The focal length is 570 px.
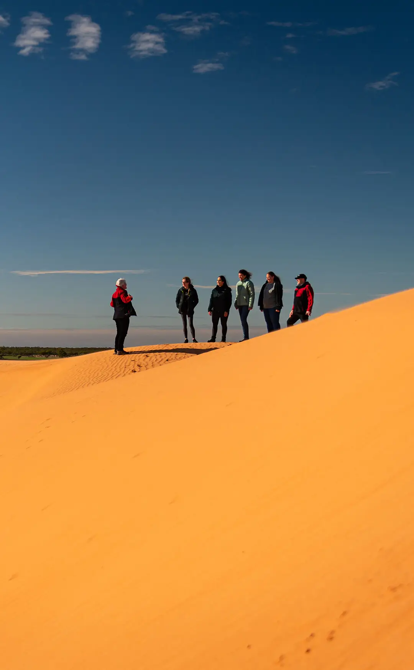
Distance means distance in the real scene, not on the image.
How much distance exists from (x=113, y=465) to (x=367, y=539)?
2.97 meters

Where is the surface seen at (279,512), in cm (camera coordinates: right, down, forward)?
(48, 117, 376)

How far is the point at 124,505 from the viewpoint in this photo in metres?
4.70

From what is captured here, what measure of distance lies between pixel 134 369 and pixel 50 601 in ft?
39.3

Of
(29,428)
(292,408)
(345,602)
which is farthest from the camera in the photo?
(29,428)

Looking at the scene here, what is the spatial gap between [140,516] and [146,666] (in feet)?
4.71

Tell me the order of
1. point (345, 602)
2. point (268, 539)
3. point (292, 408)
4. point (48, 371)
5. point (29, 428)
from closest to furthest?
point (345, 602)
point (268, 539)
point (292, 408)
point (29, 428)
point (48, 371)

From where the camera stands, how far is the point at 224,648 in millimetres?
2945

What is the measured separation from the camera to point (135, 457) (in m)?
5.50

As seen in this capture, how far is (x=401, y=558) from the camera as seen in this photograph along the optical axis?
297 centimetres

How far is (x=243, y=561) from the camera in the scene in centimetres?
348

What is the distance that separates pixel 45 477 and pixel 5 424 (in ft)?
12.3

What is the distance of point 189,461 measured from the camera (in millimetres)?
4973

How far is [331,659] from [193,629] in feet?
2.75

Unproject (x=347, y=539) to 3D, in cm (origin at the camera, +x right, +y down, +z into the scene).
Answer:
(81, 117, 326)

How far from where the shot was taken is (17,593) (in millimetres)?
4238

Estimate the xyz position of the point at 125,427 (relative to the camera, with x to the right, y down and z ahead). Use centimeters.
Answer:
(-93, 105, 646)

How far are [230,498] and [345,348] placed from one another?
9.54ft

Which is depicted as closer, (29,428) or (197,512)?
(197,512)

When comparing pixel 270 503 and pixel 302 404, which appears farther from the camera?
pixel 302 404

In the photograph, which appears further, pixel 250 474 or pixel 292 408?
pixel 292 408

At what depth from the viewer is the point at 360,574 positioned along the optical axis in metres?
2.99

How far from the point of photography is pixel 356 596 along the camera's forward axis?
288cm
